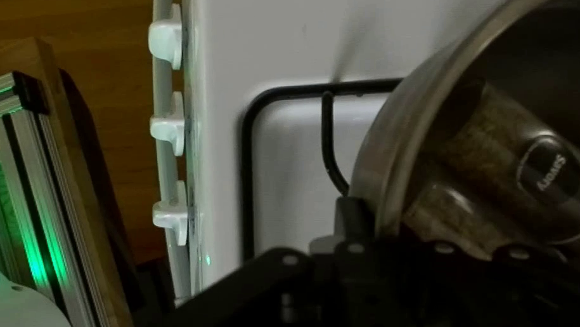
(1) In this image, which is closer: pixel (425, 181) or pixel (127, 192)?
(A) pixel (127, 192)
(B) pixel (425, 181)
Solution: (B)
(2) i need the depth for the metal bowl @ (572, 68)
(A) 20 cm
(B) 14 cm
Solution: (A)
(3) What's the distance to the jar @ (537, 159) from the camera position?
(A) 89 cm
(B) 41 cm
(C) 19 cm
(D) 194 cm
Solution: (C)
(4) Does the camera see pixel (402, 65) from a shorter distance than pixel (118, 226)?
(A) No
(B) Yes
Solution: (B)
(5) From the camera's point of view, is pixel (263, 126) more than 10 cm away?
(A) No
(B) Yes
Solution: (B)
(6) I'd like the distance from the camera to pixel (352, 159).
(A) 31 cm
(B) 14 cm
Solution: (A)
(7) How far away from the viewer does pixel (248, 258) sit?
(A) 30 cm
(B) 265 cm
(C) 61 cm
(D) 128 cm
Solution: (A)
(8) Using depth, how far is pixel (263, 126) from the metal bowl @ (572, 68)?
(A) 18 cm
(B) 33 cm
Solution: (A)
